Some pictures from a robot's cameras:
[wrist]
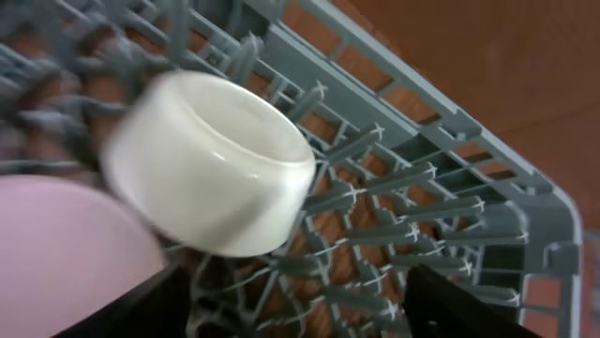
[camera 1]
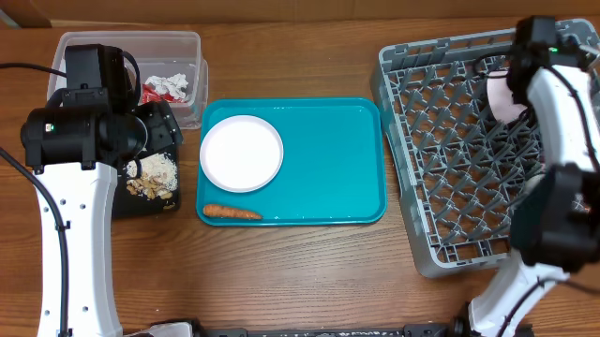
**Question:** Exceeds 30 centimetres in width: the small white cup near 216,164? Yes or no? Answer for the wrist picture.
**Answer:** No

